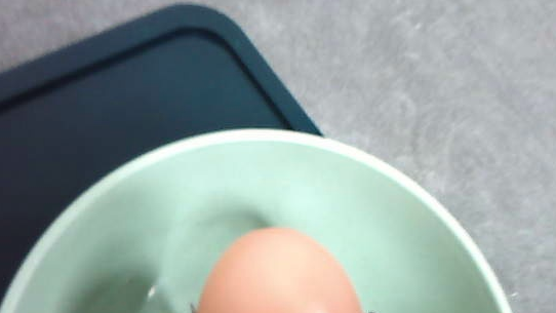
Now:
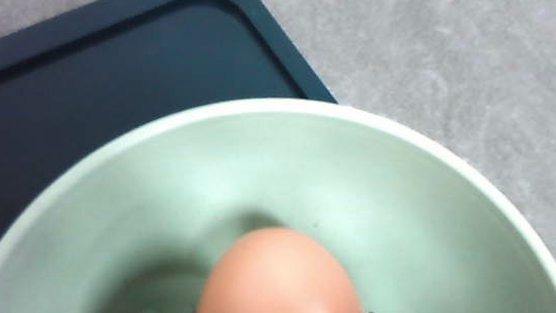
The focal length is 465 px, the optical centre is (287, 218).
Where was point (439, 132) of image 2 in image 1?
[407, 149]
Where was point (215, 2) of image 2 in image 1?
[203, 34]
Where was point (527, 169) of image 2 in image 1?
[489, 181]
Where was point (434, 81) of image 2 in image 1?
[403, 102]
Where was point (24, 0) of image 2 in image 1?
[29, 34]
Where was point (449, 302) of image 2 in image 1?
[408, 299]
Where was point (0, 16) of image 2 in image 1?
[8, 49]
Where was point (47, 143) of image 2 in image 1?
[52, 163]
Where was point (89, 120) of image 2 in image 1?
[89, 142]
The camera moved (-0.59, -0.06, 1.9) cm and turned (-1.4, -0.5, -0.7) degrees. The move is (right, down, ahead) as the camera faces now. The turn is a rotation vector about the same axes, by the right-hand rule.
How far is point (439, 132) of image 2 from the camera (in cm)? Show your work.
Match in image 1: (407, 149)
Lens distortion: small
Without the rotation = (407, 149) rotated by (1.4, 0.5, 0.7) degrees = (413, 139)
Shift in x = 413 − 439 = -26 px
Pixels from centre = 413 − 287 = 126 px
Depth = (focal length × move right − pixels from centre × move ahead) ÷ shift = (465 × (-0.59) − 126 × 1.9) ÷ (-26) = (-274.35 − 239.4) ÷ (-26) = -513.75 ÷ (-26) = 19.8 cm
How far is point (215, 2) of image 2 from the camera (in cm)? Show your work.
Match in image 1: (203, 34)
Lens distortion: small
Without the rotation = (203, 34) rotated by (1.4, 0.5, 0.7) degrees = (209, 20)
Shift in y = 20 − 2 = 18 px
Pixels from centre = 20 − 218 = -198 px
Depth = (focal length × move down − pixels from centre × move ahead) ÷ shift = (465 × (-0.06) − (-198) × 1.9) ÷ 18 = (-27.9 − (-376.2)) ÷ 18 = 348.3 ÷ 18 = 19.4 cm
